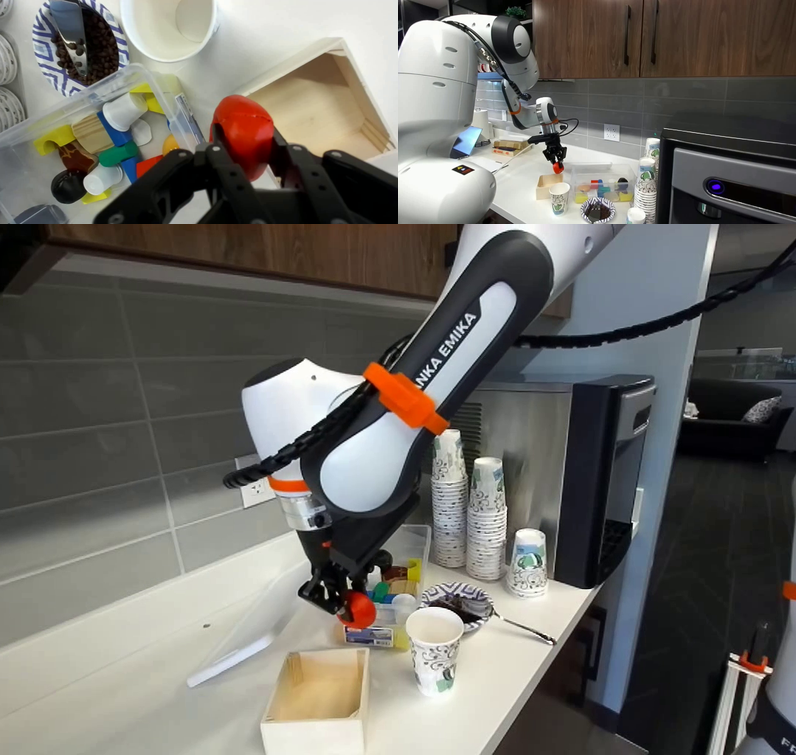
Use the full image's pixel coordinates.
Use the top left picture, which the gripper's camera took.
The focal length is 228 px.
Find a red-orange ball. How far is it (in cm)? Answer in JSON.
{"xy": [243, 125], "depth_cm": 14.3}
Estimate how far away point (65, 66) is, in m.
0.35
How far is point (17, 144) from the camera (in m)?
0.46
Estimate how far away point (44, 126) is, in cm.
42.3
